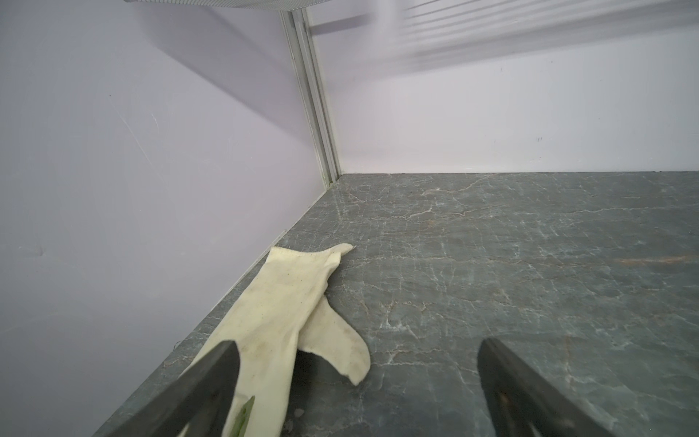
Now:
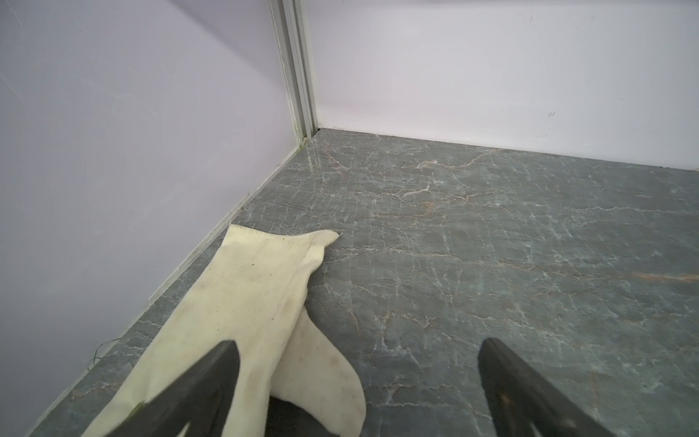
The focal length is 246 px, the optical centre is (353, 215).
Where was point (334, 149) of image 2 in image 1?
[353, 188]
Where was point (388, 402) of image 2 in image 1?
[389, 362]
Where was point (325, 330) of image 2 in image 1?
[342, 316]
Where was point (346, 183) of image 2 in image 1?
[362, 212]
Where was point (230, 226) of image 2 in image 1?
[272, 248]
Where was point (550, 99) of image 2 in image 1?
[534, 127]
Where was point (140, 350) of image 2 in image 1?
[207, 335]
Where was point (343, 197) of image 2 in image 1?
[359, 223]
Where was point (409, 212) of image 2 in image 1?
[413, 229]
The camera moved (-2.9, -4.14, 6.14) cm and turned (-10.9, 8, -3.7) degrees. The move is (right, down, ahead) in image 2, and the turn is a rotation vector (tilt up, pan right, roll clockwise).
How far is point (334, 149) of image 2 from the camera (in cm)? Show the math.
In image 1: (353, 188)
Lens distortion: small
Corrected for the turn = (353, 188) rotated by (10.9, -8, 3.7) degrees = (321, 137)
Shift in x = 321 - 334 = -13 px
Pixels from centre = 321 - 353 = -32 px
Depth = (focal length · move right - pixels from centre · move ahead) / shift = (246 · (-2.9) - (-32) · 6.14) / (-13) = (-713.4 - (-196.48)) / (-13) = -516.92 / (-13) = 39.8 cm
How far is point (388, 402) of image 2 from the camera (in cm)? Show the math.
In image 1: (389, 362)
Lens distortion: small, but non-square pixels can throw off triangulation
Estimated depth ≈ 16.2 cm
